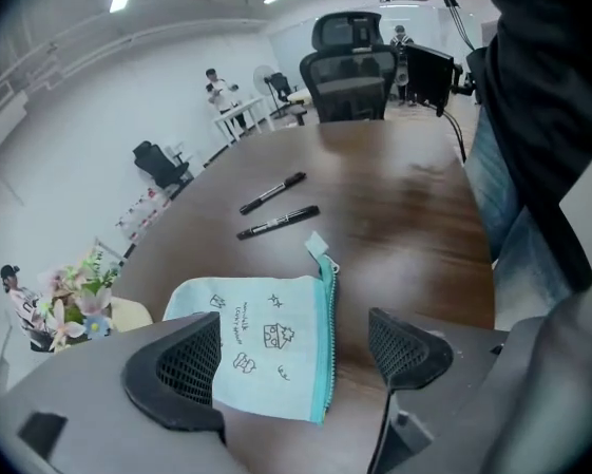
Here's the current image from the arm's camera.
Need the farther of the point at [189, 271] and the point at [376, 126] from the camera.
the point at [376, 126]
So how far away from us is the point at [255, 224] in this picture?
approximately 27.4 centimetres
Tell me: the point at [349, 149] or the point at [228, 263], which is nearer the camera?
the point at [228, 263]
